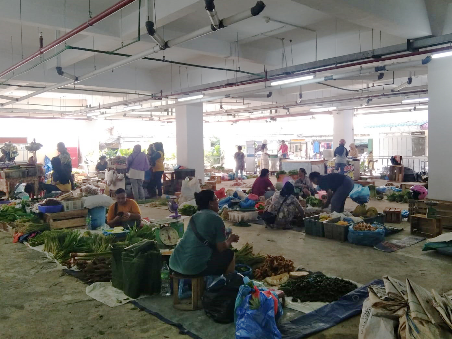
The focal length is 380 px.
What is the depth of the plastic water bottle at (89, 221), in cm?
825.0
